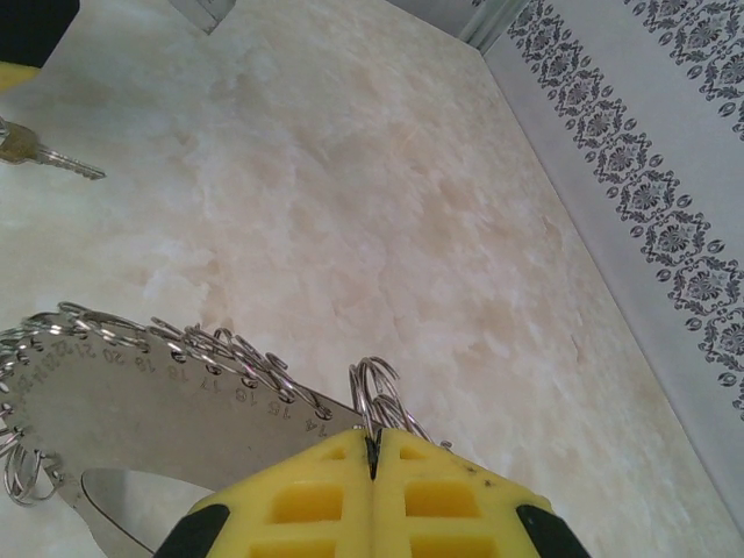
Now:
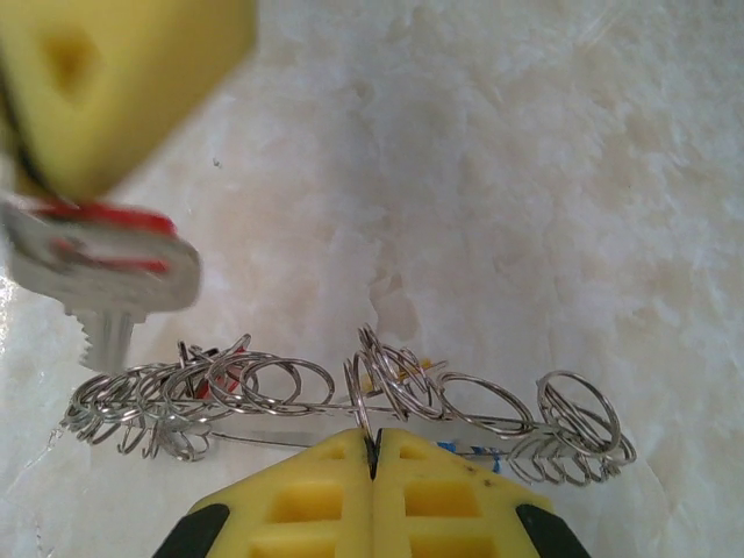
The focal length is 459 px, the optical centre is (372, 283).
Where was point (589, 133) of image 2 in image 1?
[410, 192]
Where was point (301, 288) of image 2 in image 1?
hidden
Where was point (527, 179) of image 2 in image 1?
[358, 228]
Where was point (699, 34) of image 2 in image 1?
[484, 126]
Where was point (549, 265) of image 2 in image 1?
[387, 306]
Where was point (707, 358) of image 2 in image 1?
[536, 384]
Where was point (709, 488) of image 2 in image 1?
[559, 507]
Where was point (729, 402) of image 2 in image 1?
[560, 422]
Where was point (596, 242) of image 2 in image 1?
[428, 285]
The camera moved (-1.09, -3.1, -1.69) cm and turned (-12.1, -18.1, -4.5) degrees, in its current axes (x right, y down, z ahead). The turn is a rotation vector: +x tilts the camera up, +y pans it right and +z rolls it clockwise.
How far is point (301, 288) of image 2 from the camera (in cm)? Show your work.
In image 1: hidden, so can't triangulate
Estimated depth ≈ 24.5 cm
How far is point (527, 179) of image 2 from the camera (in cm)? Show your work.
In image 1: (358, 228)
Lens distortion: small
Without the rotation = (358, 228) rotated by (12.1, 18.1, 4.5) degrees = (519, 125)
Disparity in y = 125 - 179 = -54 px
Pixels from centre = 125 - 283 = -158 px
Depth = (focal length · move down - pixels from centre · move ahead) / disparity = (459 · (-3.1) - (-158) · (-1.69)) / (-54) = (-1422.9 - 267.02) / (-54) = -1689.92 / (-54) = 31.3 cm
